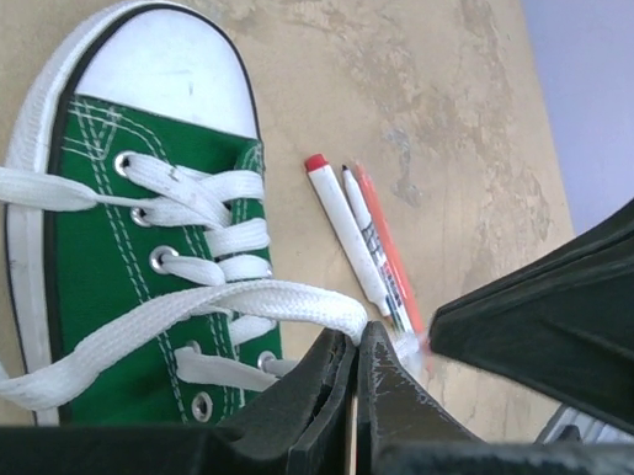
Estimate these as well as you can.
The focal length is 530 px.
- Should a rope on the green canvas sneaker be pulled leftwards to centre it in the frame?
a: no
b: yes
- a
- Which way, right or left, should you tell someone standing in front of the camera and facing it to turn so the green canvas sneaker is straight ahead?
a: left
b: right
- b
